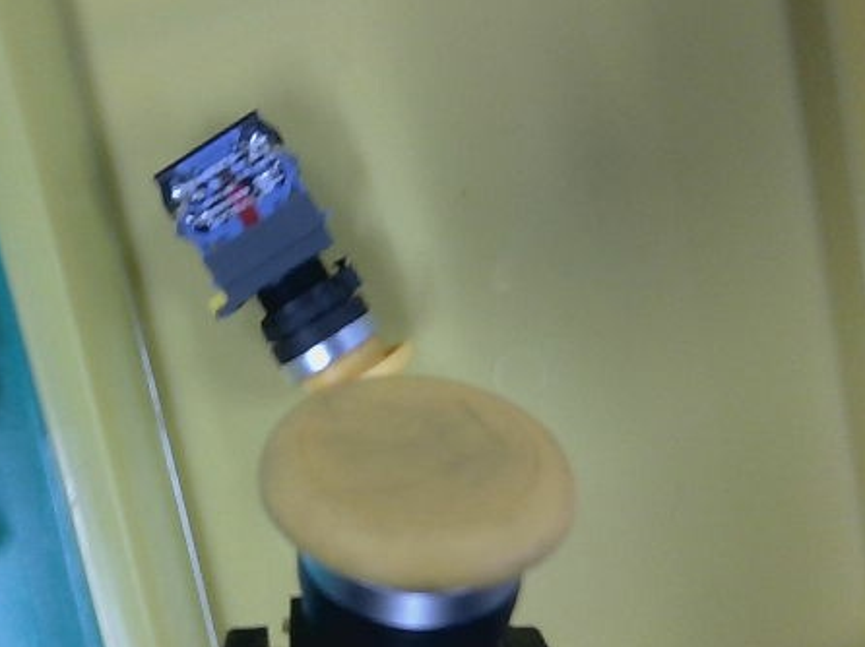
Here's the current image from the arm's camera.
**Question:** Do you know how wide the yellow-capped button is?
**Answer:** 1.7 inches

